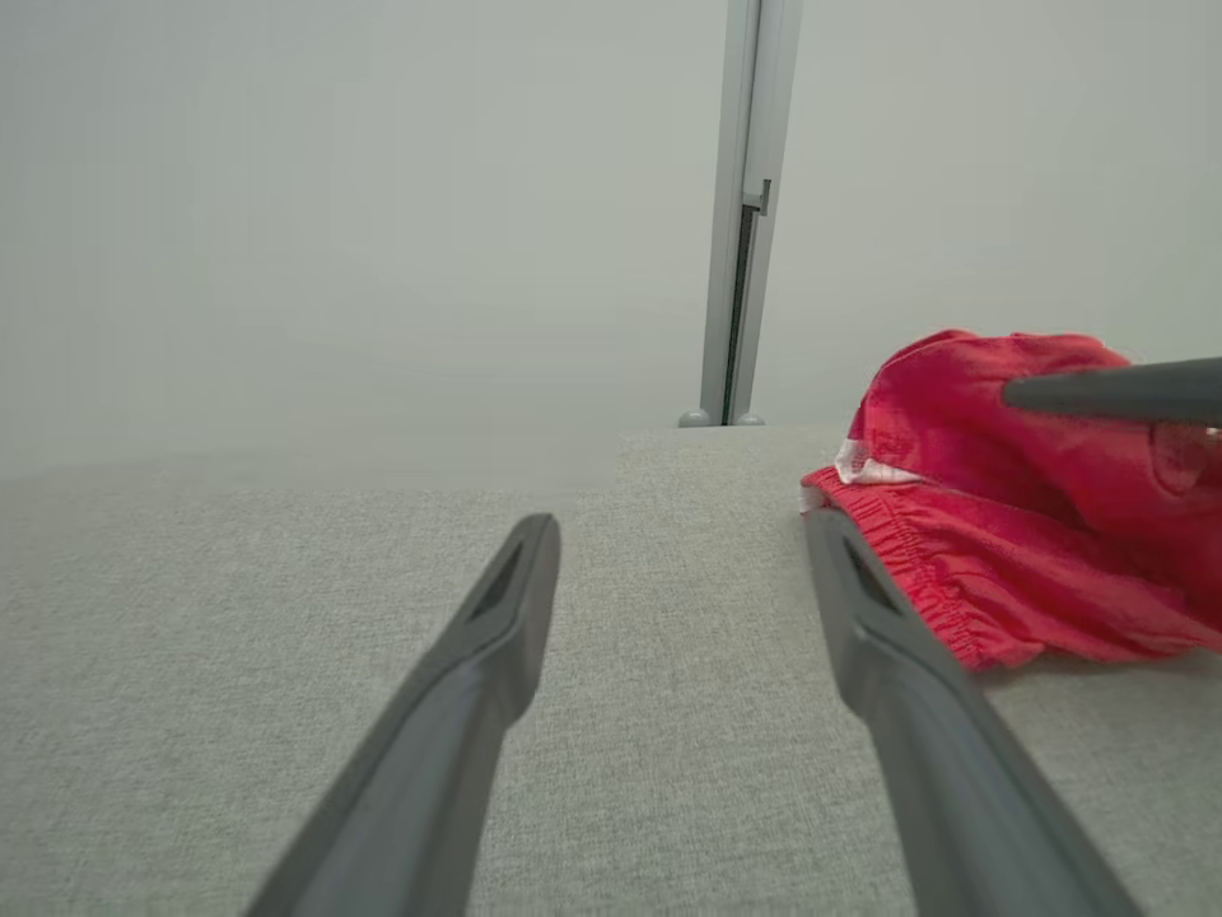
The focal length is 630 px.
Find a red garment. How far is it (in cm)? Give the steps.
Pixel: (1080, 536)
Edge pixels: (1043, 337), (1054, 649)
Span in pixels = sqrt((1054 - 1043)^2 + (649 - 337)^2) = 312 px
Actual span: about 12.0 cm
Depth = focal length * actual span / span in pixels = 630 * 12.0 / 312 = 24.2 cm
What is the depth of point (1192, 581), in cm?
23.0
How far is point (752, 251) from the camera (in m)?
0.690
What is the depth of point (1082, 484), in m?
0.233
